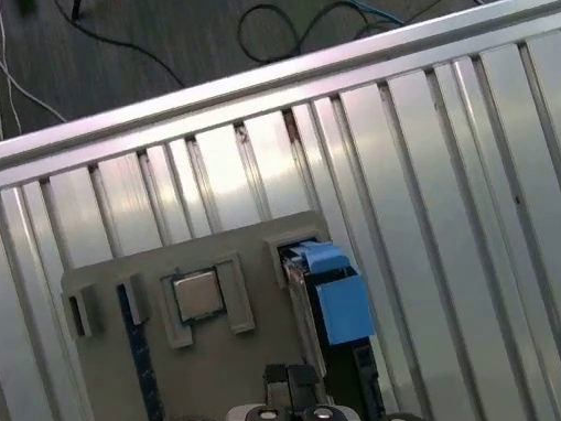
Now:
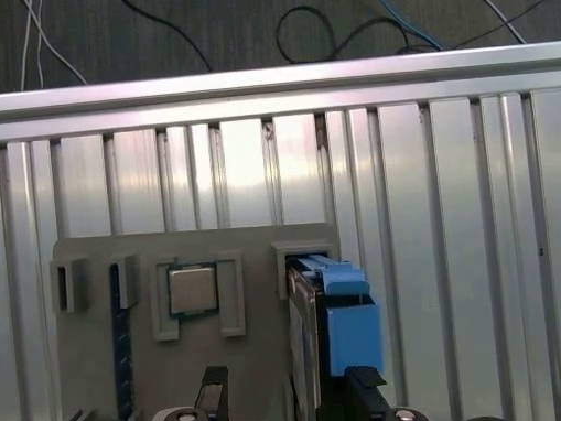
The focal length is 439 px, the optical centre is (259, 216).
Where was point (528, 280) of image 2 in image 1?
[509, 229]
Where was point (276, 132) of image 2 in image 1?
[249, 134]
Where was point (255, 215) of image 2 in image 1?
[243, 215]
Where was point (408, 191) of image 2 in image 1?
[383, 168]
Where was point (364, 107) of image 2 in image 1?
[327, 96]
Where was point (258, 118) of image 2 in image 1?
[230, 124]
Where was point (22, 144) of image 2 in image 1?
[14, 189]
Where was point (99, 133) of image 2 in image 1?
[84, 166]
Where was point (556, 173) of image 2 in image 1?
[517, 125]
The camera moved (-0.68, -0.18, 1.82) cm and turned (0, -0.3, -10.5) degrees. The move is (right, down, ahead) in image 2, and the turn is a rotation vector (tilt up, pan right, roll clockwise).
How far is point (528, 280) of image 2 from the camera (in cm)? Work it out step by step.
Match in image 1: (509, 229)
Lens distortion: small
Without the rotation = (509, 229) rotated by (0, 0.3, 10.5) degrees = (505, 275)
Parallax in x = 505 - 528 = -23 px
Pixels from centre = 505 - 259 = 246 px
Depth = (focal length · move right - pixels from centre · move ahead) / parallax = (439 · (-0.68) - 246 · 1.82) / (-23) = (-298.52 - 447.72) / (-23) = -746.24 / (-23) = 32.4 cm
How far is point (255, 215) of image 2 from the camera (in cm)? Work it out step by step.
Match in image 1: (243, 215)
Lens distortion: small
Without the rotation = (243, 215) rotated by (0, 0.3, 10.5) degrees = (246, 212)
Parallax in x = 246 - 255 = -9 px, too small to triangulate
Estimated depth ≈ 32.8 cm
